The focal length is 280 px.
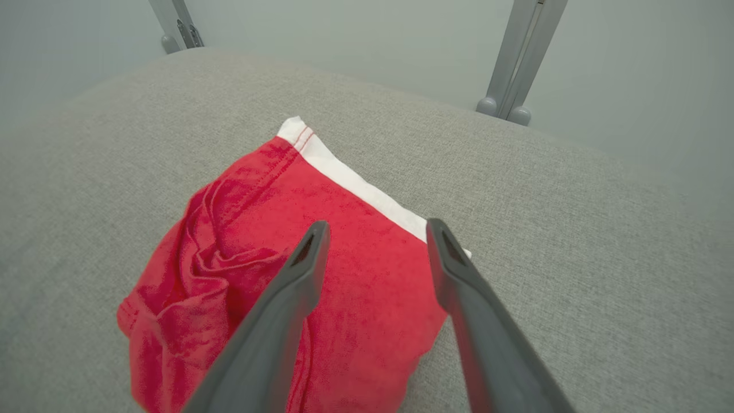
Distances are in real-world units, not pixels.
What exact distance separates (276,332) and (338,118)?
266mm

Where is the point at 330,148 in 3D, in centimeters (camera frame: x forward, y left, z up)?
(26.7, 3.4, 5.3)

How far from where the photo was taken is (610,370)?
14.9cm

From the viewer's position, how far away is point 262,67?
1.335 feet

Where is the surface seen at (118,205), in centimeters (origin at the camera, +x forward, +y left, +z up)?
(23.2, 20.8, 0.0)

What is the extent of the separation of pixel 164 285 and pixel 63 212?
19.6 centimetres

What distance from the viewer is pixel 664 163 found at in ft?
1.587

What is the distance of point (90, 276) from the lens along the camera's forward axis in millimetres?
194

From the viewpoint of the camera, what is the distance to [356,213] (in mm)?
164

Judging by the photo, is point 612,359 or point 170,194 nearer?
point 612,359

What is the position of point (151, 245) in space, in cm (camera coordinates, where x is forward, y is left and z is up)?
(20.6, 15.8, -3.0)

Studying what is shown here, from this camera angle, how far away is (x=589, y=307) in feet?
0.561

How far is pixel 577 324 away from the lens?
16.4 cm

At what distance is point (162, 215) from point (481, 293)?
0.800 ft

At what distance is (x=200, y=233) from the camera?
0.470 feet

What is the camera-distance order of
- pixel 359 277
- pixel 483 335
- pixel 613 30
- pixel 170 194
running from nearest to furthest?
pixel 483 335 < pixel 359 277 < pixel 170 194 < pixel 613 30

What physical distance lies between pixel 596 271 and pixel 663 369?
0.062 meters

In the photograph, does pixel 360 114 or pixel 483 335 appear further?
pixel 360 114

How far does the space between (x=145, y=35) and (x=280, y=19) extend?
416 millimetres

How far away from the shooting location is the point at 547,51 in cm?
47.6

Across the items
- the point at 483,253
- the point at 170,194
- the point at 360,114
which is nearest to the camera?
the point at 483,253

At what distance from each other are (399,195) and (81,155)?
328 mm
